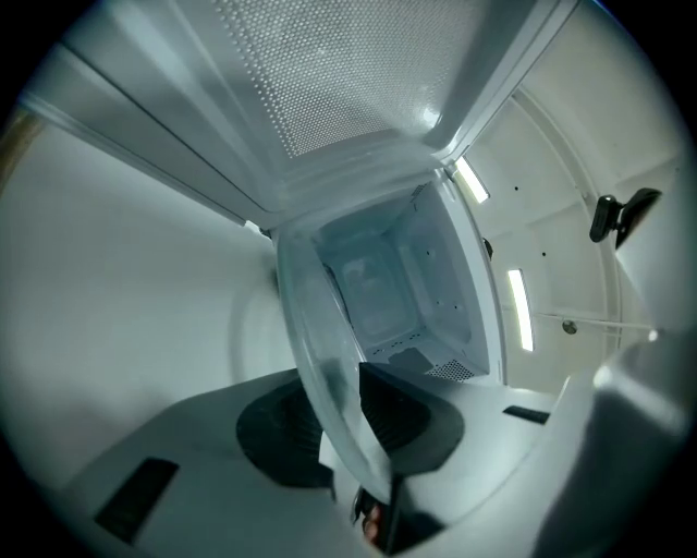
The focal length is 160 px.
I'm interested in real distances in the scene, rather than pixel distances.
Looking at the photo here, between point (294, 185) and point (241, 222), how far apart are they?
0.187 ft

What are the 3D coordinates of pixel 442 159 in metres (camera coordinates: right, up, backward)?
(0.101, 0.127, -0.139)

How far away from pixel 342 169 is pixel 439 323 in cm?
34.8

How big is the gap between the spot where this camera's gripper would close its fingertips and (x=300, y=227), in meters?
0.142

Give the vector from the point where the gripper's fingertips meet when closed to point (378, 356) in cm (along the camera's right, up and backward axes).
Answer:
(6.4, -13.4, -25.6)

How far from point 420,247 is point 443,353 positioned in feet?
0.689

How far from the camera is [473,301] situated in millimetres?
184

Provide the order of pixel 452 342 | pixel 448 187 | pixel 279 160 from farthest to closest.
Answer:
1. pixel 452 342
2. pixel 448 187
3. pixel 279 160

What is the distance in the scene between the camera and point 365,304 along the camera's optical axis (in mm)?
417

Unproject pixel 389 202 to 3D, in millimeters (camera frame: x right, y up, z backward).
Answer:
(58, 108, -216)

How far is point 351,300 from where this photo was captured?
0.418 meters

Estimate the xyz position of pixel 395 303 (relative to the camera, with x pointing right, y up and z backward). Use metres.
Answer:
(0.123, -0.065, -0.414)

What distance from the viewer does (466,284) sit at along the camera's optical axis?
0.617 feet

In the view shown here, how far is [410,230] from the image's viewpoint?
295 millimetres

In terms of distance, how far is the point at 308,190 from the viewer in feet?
0.413

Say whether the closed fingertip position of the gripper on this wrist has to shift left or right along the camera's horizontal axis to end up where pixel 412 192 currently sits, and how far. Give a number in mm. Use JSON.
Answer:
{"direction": "right", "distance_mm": 75}

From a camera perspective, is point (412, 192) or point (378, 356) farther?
point (378, 356)

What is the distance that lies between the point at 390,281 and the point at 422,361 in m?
0.203

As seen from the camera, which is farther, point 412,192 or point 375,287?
point 375,287

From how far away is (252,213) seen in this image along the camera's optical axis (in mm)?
123

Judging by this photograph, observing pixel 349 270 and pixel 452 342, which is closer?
pixel 452 342

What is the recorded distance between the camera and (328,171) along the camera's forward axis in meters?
0.120

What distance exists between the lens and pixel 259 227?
0.487 feet

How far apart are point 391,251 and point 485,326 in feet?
0.917

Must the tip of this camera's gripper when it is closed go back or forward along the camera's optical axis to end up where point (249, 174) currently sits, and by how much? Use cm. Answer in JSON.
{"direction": "back", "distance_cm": 2.2}

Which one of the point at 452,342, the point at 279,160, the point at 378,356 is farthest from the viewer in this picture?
the point at 378,356

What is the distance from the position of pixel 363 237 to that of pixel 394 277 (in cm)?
13.1
